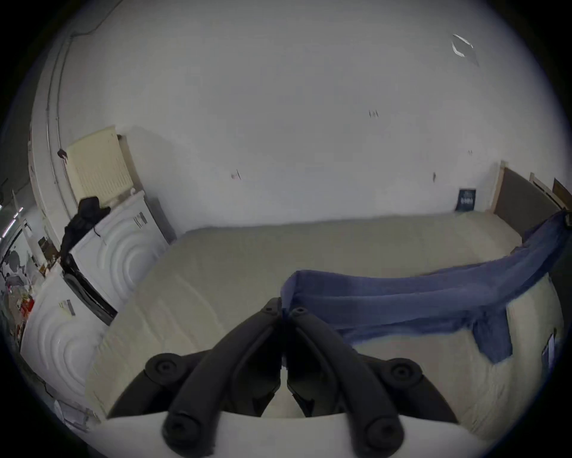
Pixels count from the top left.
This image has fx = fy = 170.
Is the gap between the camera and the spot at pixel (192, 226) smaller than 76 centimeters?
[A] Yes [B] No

[B] No

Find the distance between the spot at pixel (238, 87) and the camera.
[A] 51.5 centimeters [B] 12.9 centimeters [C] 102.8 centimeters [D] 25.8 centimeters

[A] 51.5 centimeters

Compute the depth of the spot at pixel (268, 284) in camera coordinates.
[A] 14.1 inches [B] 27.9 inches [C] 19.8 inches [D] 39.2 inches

[C] 19.8 inches

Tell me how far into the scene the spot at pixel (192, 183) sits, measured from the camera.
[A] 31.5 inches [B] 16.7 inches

[A] 31.5 inches

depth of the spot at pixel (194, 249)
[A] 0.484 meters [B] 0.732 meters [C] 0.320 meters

[B] 0.732 meters

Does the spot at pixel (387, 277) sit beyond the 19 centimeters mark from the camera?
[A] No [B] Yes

[B] Yes

